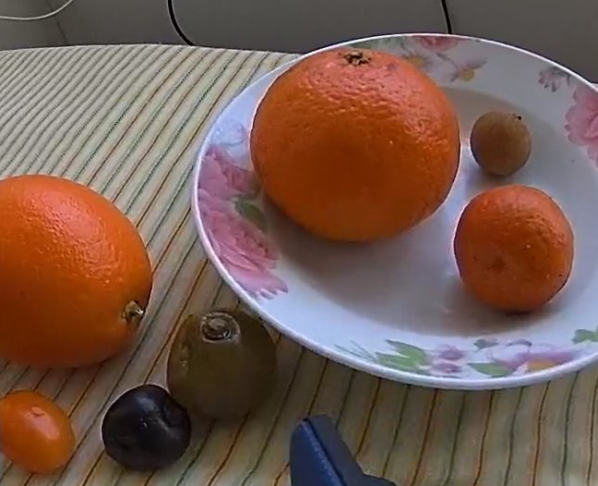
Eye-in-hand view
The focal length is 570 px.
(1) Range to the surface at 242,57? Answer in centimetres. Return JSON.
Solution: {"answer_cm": 32.0}
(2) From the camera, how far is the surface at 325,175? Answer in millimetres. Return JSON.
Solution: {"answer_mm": 175}
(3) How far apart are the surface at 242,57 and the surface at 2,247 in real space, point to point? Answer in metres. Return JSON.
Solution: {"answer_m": 0.208}
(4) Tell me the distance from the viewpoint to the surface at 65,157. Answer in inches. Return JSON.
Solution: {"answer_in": 10.7}
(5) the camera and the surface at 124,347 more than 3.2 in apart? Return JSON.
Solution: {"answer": true}
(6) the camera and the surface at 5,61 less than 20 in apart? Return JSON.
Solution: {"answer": true}
